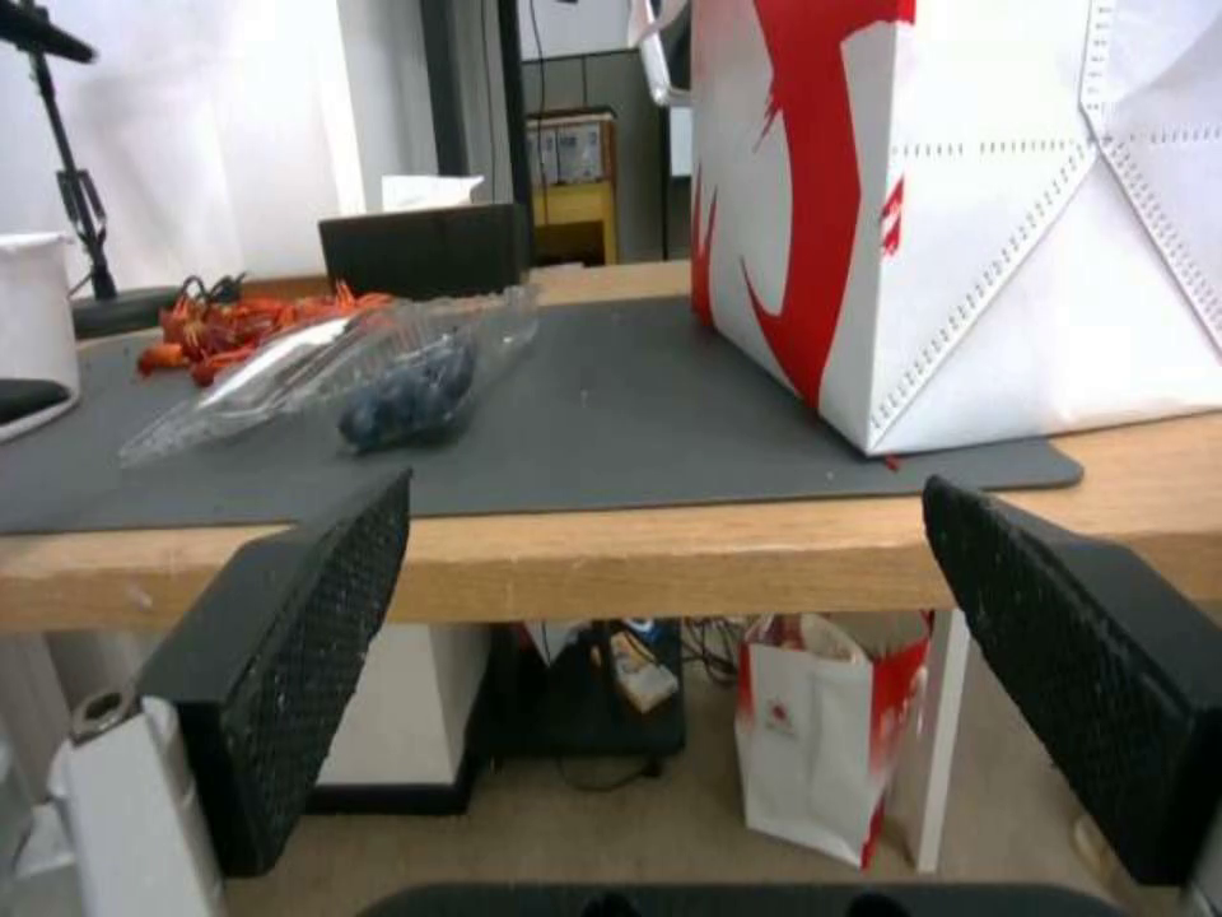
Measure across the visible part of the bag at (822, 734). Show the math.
Real size: about 26.2 cm
Edges: (734, 728), (899, 741)
Size in pixels = sqrt((899 - 734)^2 + (741 - 728)^2) = 166 px
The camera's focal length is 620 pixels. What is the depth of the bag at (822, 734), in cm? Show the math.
Depth = focal length * real size / size in pixels = 620 * 26.2 / 166 = 97.9 cm
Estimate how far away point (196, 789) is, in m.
0.068
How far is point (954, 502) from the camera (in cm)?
11.0
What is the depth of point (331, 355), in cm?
37.8
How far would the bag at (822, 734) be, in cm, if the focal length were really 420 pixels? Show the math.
Depth = focal length * real size / size in pixels = 420 * 26.2 / 166 = 66.3 cm
